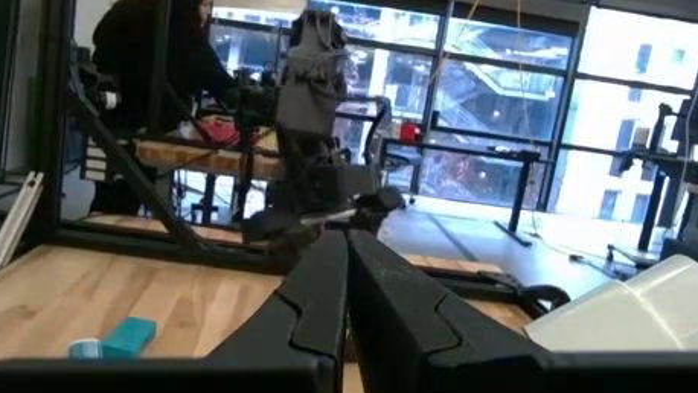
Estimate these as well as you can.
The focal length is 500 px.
Which is closer to the camera if you compare point (200, 92) and point (491, 122)?
Answer:
Point (200, 92)
Which is closer to the camera if you compare point (55, 107) and point (392, 387)?
Answer:
Point (392, 387)
Which is closer to the camera if you compare point (494, 255) and point (223, 253)?
Answer:
Point (223, 253)
Point (691, 241): more than 20 ft from the lens or not?
Answer:
No
How far is it from point (223, 253) over to point (491, 122)? (Unit: feet)
Answer:
14.0 ft
Point (392, 387) and point (55, 107): distance? (Unit: feet)
Answer:
2.4 ft
